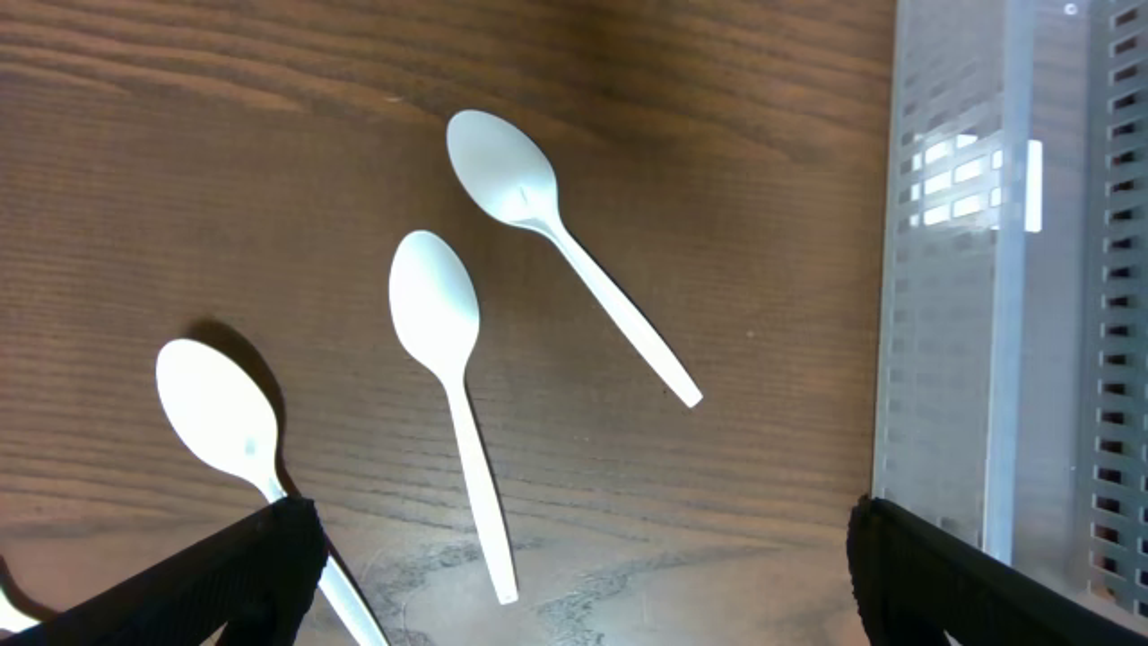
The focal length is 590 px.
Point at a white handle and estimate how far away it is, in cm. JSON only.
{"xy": [476, 469], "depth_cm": 25.8}
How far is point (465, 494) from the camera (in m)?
0.258
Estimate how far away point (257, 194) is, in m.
0.252
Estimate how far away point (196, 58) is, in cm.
25.0
